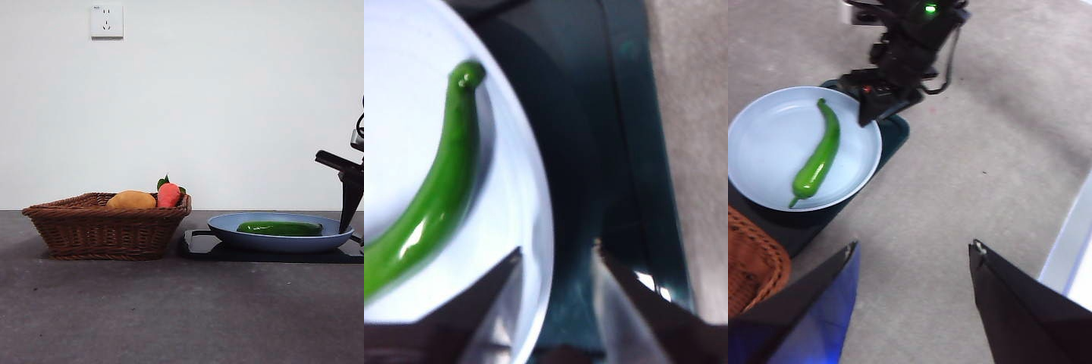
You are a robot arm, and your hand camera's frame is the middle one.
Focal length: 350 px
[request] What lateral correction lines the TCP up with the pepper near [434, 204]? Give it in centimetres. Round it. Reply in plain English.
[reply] Seen from the wrist camera, the pepper near [434, 204] is offset from the fingertips by 5 centimetres to the left.
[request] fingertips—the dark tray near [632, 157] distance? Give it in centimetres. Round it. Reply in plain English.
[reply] The distance separating the dark tray near [632, 157] from the fingertips is 5 centimetres.
